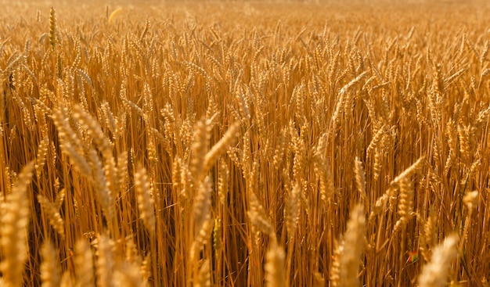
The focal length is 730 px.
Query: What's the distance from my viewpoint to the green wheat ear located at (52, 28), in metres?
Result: around 1.557 metres
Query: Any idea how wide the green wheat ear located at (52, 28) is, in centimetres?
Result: around 1.3 centimetres
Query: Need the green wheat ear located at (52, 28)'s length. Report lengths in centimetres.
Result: around 9.0 centimetres
